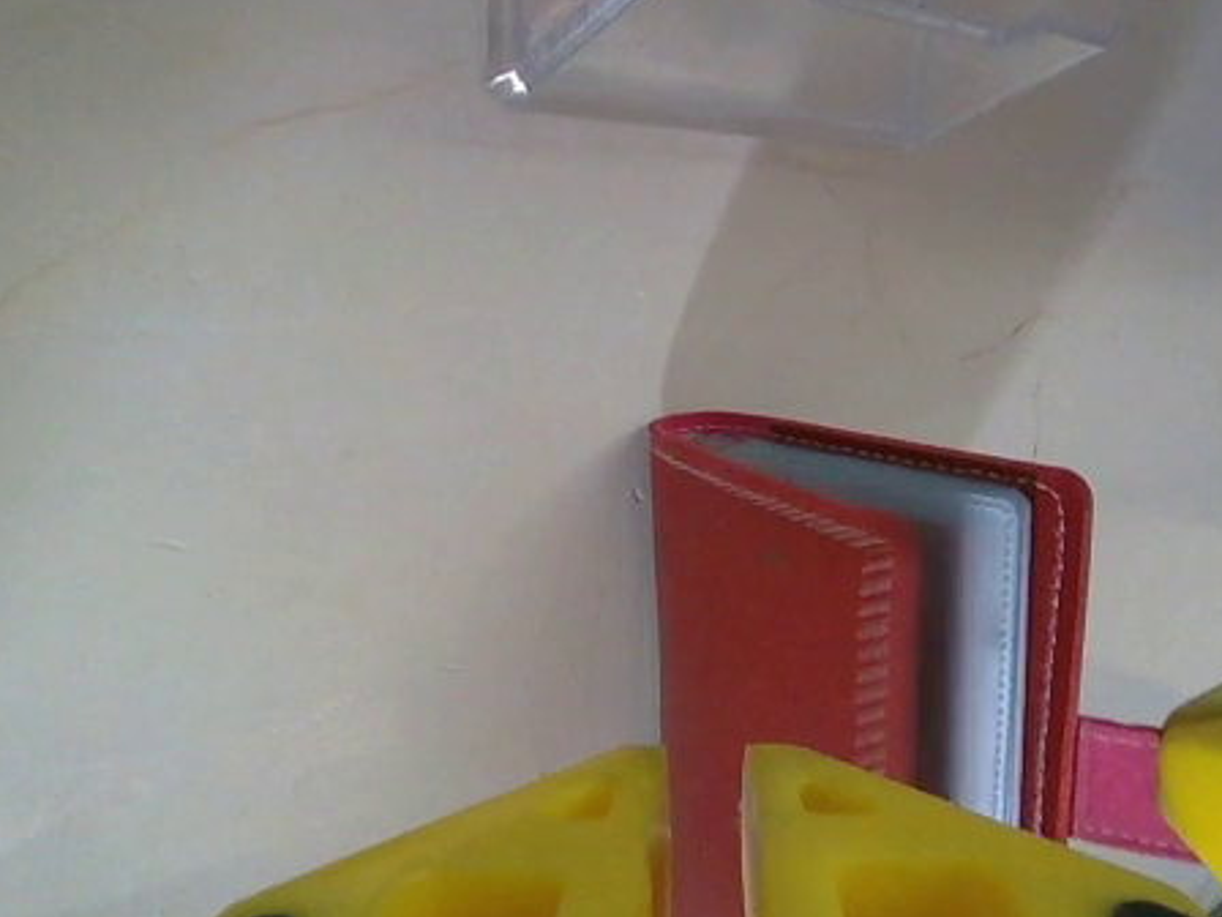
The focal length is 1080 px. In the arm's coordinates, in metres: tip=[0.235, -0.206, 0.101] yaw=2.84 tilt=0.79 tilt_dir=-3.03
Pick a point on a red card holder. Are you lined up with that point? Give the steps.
Red card holder: pixel (786, 585)
Going straight down, the gripper lands at: (308, 577)
Gap right in the image ≈ 0.056 m
Gap up in the image ≈ -0.004 m
Image right, in the arm's axes = (cos(yaw), sin(yaw)) = (cos(2.84), sin(2.84)) = (-0.955, 0.297)
Image up, in the arm's axes = (-sin(yaw), cos(yaw)) = (-0.297, -0.955)
Move = gap right × image right + gap up × image up = 0.056 × (-0.955, 0.297) + (-0.004) × (-0.297, -0.955) = (-0.052, 0.020) m
New position = tip + move = (0.235, -0.206) + (-0.052, 0.020) = (0.183, -0.186) m
Distance to move = √((-0.052)² + 0.020²) = 0.056 m
Lined up (within 0.02 m)? 0.056 ≥ 0.02, so no
